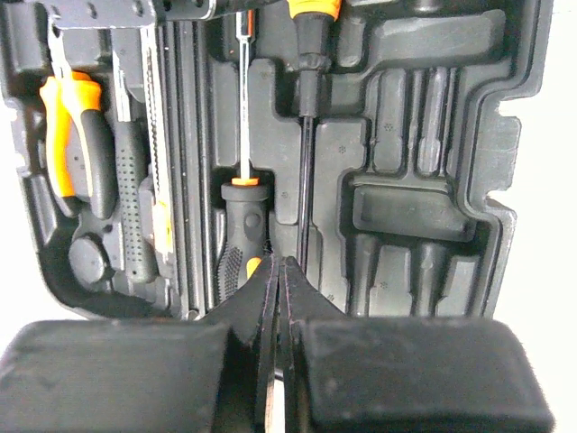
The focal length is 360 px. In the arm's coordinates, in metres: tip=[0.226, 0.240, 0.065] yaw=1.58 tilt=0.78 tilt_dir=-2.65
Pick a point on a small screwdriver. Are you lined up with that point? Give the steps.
Small screwdriver: at (245, 198)
Spot straight below the gripper: (306, 244)
Offset right in the image ≈ -0.031 m
Offset up in the image ≈ 0.022 m
Image right, in the arm's axes = (cos(yaw), sin(yaw)) = (cos(1.58), sin(1.58)) = (-0.009, 1.000)
Image up, in the arm's axes = (-sin(yaw), cos(yaw)) = (-1.000, -0.009)
Move = offset right × image right + offset up × image up = -0.031 × (-0.009, 1.000) + 0.022 × (-1.000, -0.009) = (-0.022, -0.031) m
New position = tip + move = (0.226, 0.240) + (-0.022, -0.031) = (0.204, 0.209) m
Distance to move = √((-0.022)² + (-0.031)²) = 0.038 m
Lined up (within 0.02 m)? 0.038 ≥ 0.02, so no
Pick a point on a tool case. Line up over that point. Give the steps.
Tool case: at (411, 238)
Spot straight below the gripper: (306, 244)
Offset right in the image ≈ 0.049 m
Offset up in the image ≈ 0.005 m
Image right, in the arm's axes = (cos(yaw), sin(yaw)) = (cos(1.58), sin(1.58)) = (-0.009, 1.000)
Image up, in the arm's axes = (-sin(yaw), cos(yaw)) = (-1.000, -0.009)
Move = offset right × image right + offset up × image up = 0.049 × (-0.009, 1.000) + 0.005 × (-1.000, -0.009) = (-0.005, 0.049) m
New position = tip + move = (0.226, 0.240) + (-0.005, 0.049) = (0.221, 0.289) m
Distance to move = √((-0.005)² + 0.049²) = 0.049 m
Lined up before moving (within 0.02 m)? 0.049 ≥ 0.02, so no
